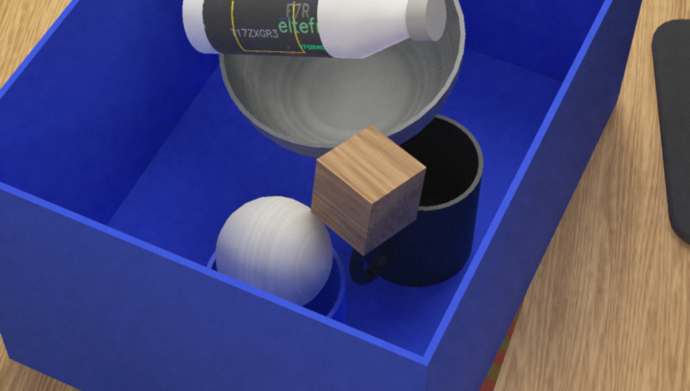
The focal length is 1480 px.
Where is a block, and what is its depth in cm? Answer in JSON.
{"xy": [367, 189], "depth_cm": 85.5}
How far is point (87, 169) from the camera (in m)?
1.008
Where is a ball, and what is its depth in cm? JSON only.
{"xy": [276, 248], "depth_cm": 87.5}
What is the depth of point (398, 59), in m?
1.024
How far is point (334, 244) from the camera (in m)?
1.065
